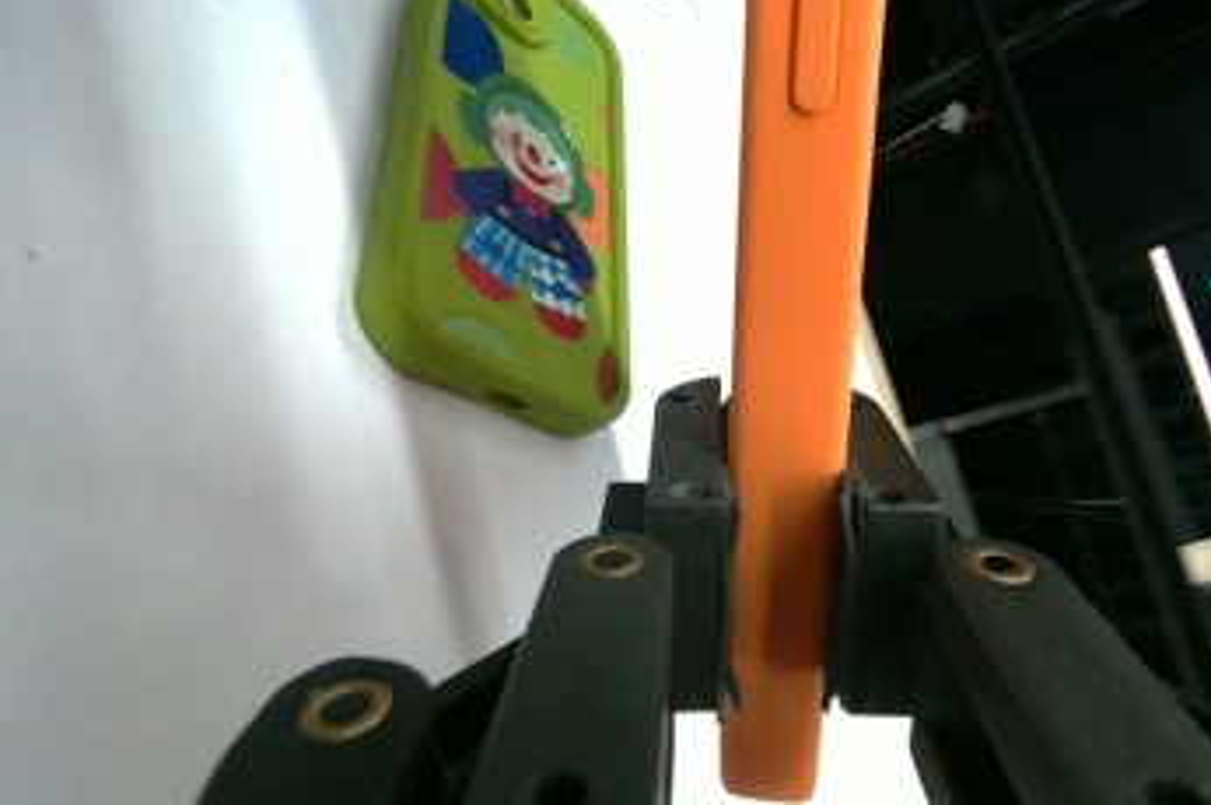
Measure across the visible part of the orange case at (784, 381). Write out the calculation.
Actual size ≈ 1.2 cm
Opposite edges: (734, 379), (850, 384)
Size in the image = √((850 - 734)² + (384 - 379)²) = 116 px
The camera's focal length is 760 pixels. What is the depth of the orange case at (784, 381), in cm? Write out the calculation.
Depth = focal length · actual size / size in the image = 760 · 1.2 / 116 = 7.9 cm
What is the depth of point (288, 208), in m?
0.152
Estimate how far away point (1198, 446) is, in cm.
114.5
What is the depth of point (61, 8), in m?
0.127
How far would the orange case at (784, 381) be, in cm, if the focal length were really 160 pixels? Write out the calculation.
Depth = focal length · actual size / size in the image = 160 · 1.2 / 116 = 1.7 cm
